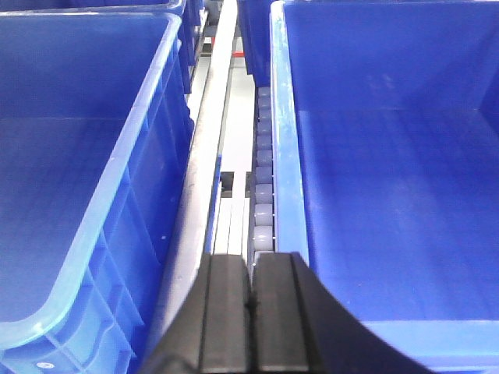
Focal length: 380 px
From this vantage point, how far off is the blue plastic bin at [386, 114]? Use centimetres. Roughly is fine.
60 centimetres

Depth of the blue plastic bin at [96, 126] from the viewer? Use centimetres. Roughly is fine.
58 centimetres

